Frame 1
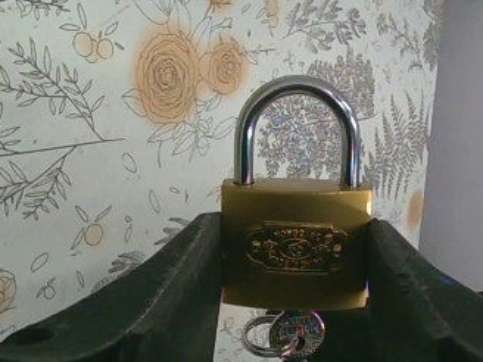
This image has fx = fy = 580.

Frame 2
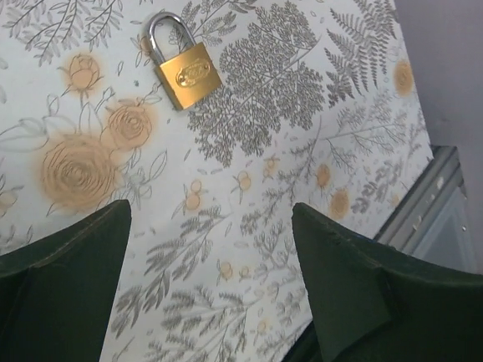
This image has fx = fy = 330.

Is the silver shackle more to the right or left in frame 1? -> right
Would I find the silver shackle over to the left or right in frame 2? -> left
